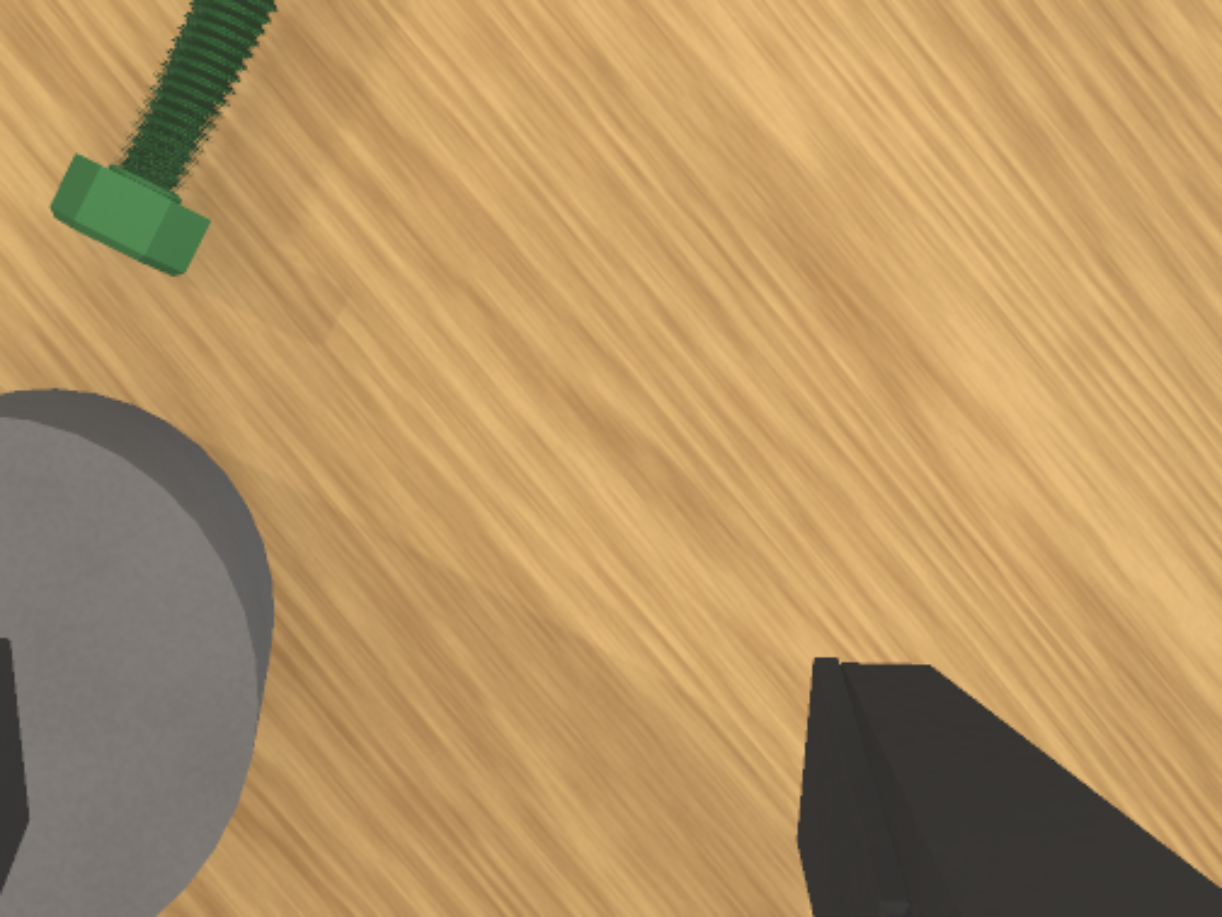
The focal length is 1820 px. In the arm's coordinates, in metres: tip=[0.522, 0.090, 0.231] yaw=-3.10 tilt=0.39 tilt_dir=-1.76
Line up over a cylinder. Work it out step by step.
Cylinder: pixel (47, 566)
Going straight down, the gripper lands at: (366, 484)
Gap right in the image: about -0.032 m
Gap up in the image: about -0.004 m
Image right, in the arm's axes = (cos(yaw), sin(yaw)) = (cos(-3.10), sin(-3.10)) = (-0.999, -0.042)
Image up, in the arm's axes = (-sin(yaw), cos(yaw)) = (0.042, -0.999)
Move = gap right * image right + gap up * image up = -0.032 * (-0.999, -0.042) + (-0.004) * (0.042, -0.999) = (0.032, 0.005) m
New position = tip + move = (0.522, 0.090) + (0.032, 0.005) = (0.554, 0.095) m
Distance to move = sqrt(0.032^2 + 0.005^2) = 0.032 m
Lined up before the move (within 0.02 m)? 0.032 >= 0.02, so no
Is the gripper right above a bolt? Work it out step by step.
Bolt: pixel (204, 64)
Going straight down, the gripper lands at: (366, 484)
Gap right in the image: about -0.020 m
Gap up in the image: about 0.051 m
Image right, in the arm's axes = (cos(yaw), sin(yaw)) = (cos(-3.10), sin(-3.10)) = (-0.999, -0.042)
Image up, in the arm's axes = (-sin(yaw), cos(yaw)) = (0.042, -0.999)
Move = gap right * image right + gap up * image up = -0.020 * (-0.999, -0.042) + 0.051 * (0.042, -0.999) = (0.022, -0.050) m
New position = tip + move = (0.522, 0.090) + (0.022, -0.050) = (0.544, 0.040) m
Distance to move = sqrt(0.022^2 + (-0.050)^2) = 0.055 m
Lined up (within 0.02 m)? 0.055 >= 0.02, so no
